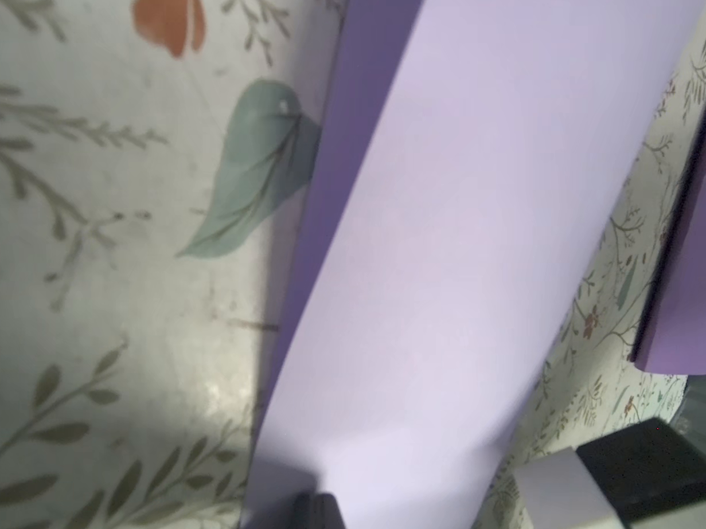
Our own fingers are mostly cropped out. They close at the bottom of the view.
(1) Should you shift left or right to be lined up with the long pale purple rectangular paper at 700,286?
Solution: Right
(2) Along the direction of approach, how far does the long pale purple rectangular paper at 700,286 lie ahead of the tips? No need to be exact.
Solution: About 7 in
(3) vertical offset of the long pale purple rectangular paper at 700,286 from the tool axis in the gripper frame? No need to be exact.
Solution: Down by 1 in
